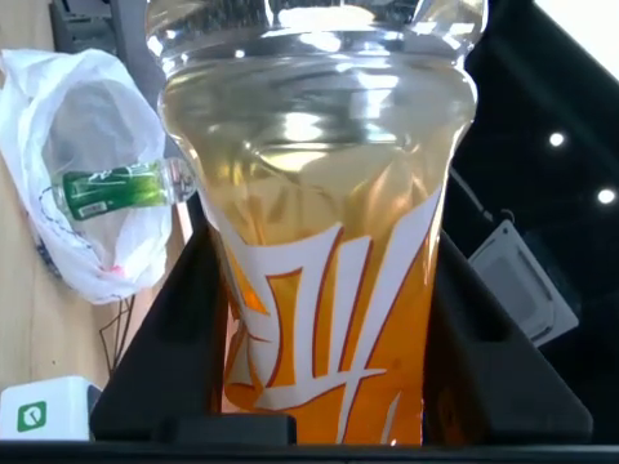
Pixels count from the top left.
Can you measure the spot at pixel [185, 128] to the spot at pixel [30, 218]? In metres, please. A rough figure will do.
It comes to 0.45 metres.

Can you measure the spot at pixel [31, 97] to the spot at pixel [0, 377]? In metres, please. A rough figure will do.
It comes to 0.30 metres.

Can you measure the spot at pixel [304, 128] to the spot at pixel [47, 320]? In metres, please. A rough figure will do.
It comes to 0.47 metres.

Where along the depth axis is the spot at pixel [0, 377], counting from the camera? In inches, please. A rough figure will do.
Estimated at 12 inches.

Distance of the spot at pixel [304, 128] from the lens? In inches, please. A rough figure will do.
The camera is 3 inches from the spot at pixel [304, 128].

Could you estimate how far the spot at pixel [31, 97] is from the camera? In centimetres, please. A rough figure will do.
Estimated at 44 centimetres.

